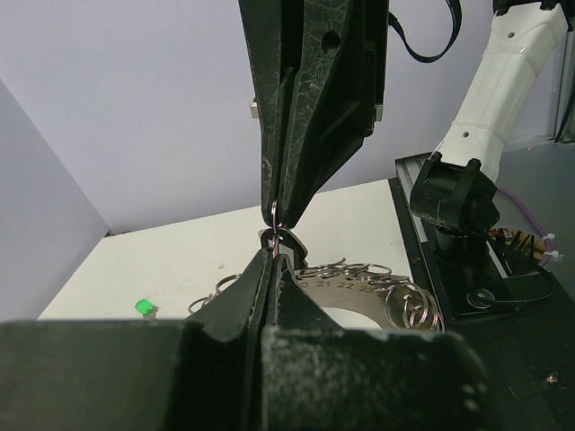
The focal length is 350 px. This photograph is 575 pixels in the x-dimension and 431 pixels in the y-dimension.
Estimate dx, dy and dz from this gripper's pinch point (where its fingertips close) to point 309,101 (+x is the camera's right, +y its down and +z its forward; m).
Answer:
(0.015, -0.068, 0.002)

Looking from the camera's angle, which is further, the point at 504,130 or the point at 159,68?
the point at 159,68

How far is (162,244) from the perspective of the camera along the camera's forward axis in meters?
0.766

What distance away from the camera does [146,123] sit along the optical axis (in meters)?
0.742

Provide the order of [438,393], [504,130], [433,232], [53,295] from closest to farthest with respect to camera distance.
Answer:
1. [438,393]
2. [504,130]
3. [433,232]
4. [53,295]

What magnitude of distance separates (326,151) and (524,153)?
0.625 meters

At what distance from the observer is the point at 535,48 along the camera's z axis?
373 millimetres

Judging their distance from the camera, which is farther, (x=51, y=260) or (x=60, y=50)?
(x=51, y=260)

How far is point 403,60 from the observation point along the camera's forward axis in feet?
2.038

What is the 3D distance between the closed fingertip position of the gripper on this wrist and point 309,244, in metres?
0.468

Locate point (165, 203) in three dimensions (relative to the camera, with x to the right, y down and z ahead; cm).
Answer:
(-29.3, -4.0, 86.4)

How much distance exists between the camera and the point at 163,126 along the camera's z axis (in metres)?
0.742

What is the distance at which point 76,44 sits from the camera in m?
0.658

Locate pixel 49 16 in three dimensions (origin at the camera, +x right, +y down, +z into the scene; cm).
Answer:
(-42.7, -36.8, 63.3)

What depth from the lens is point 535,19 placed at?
36.9 cm

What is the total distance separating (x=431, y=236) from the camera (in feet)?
1.699

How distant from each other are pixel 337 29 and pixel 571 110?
26.08 inches

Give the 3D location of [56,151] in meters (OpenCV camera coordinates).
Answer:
(-0.527, -0.157, 0.803)

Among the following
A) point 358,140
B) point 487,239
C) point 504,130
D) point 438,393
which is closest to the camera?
point 438,393

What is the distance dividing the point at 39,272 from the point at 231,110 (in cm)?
51.7

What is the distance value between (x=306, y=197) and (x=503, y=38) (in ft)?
1.224

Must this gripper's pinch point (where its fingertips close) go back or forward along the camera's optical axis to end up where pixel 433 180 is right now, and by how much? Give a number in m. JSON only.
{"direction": "forward", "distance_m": 0.257}

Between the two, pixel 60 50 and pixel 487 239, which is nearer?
pixel 487 239

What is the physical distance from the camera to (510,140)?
66.6 centimetres

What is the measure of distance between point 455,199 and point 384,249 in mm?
180

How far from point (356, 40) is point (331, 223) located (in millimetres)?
494

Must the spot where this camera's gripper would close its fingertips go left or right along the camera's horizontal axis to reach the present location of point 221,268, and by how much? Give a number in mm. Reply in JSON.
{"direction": "left", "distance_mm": 110}
